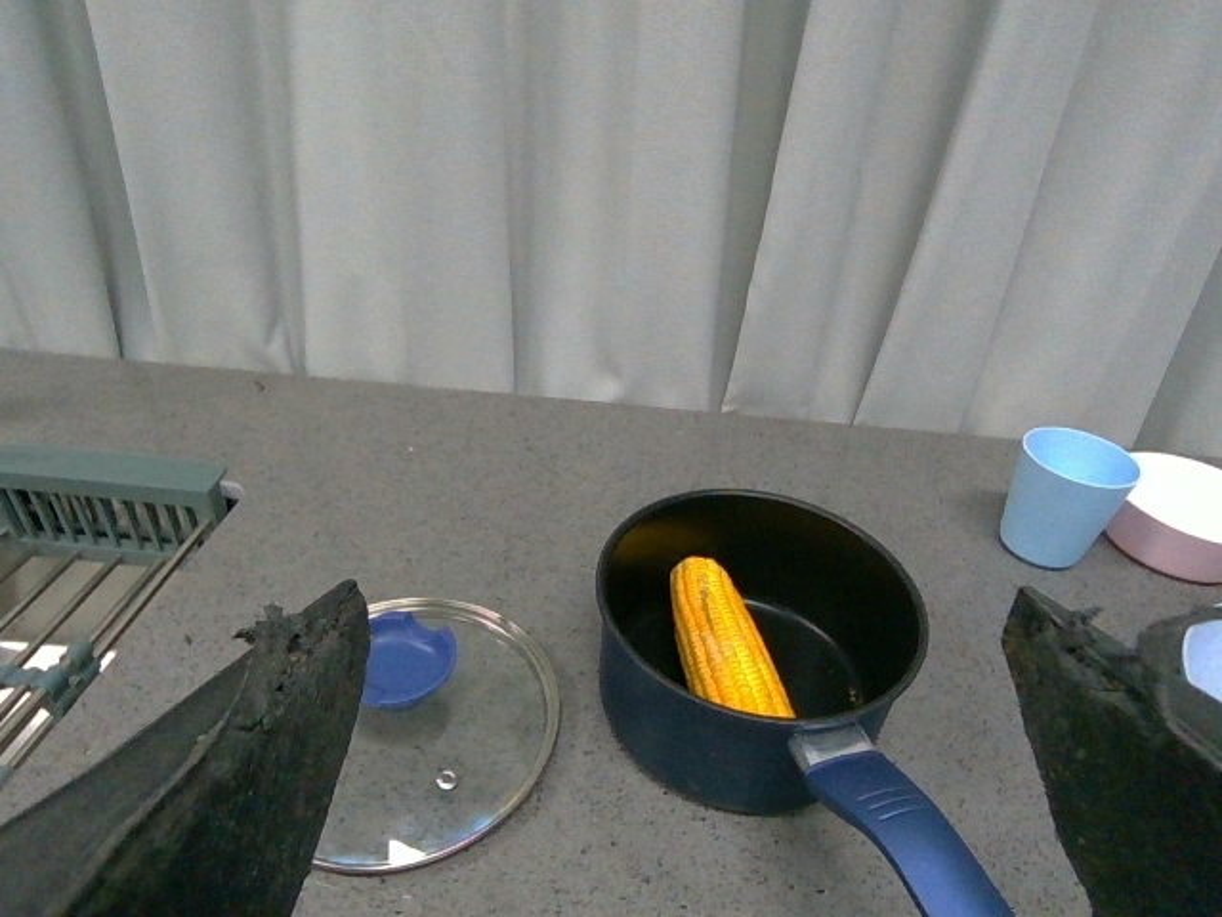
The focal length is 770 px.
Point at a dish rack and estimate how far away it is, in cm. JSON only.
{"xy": [104, 524], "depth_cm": 61.5}
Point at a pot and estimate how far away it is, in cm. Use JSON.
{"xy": [837, 610], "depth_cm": 45.6}
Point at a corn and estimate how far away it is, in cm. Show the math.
Pixel: (722, 654)
Endpoints: (682, 663), (757, 630)
Apparent size = √((757 − 682)² + (663 − 630)²) = 82 px
Real size ≈ 4.3 cm
Depth = focal length × real size ÷ apparent size = 770 × 4.3 ÷ 82 = 40.4 cm
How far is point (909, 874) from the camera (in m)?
0.26
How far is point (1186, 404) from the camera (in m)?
0.69
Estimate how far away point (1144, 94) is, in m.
0.56
